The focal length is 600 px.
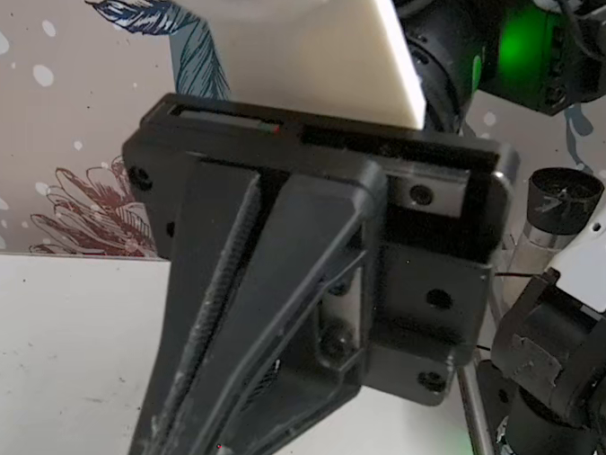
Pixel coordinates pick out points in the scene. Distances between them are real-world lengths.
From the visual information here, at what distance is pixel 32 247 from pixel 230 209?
754 mm

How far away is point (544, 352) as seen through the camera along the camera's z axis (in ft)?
1.335

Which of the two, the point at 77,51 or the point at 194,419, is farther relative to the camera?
the point at 77,51

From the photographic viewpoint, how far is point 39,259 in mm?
723

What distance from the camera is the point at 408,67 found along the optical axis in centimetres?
14.6

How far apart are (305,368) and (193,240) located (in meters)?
0.046

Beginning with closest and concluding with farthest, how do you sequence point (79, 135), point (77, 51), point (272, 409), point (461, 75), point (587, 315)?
point (272, 409) → point (461, 75) → point (587, 315) → point (77, 51) → point (79, 135)

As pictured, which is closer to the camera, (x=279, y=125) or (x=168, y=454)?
(x=168, y=454)

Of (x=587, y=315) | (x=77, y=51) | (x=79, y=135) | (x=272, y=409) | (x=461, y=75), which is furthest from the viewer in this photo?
(x=79, y=135)

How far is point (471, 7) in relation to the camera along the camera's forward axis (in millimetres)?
242

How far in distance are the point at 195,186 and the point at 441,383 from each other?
0.280 feet

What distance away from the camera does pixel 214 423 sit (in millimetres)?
120

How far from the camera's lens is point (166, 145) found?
0.160 m

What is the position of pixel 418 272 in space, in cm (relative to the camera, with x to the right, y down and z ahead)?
(2.9, 1.1, 16.0)

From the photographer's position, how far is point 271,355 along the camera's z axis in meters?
0.130

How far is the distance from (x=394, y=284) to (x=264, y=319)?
0.160ft

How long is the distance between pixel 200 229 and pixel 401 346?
6.4 centimetres

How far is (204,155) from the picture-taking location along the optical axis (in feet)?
0.511

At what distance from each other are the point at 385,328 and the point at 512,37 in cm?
12.4

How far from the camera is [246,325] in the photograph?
12.9cm

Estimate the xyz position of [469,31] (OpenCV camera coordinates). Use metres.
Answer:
(0.058, -0.064, 0.239)

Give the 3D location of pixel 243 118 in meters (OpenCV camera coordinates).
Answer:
(-0.017, -0.027, 0.167)

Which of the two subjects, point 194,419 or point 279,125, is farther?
point 279,125
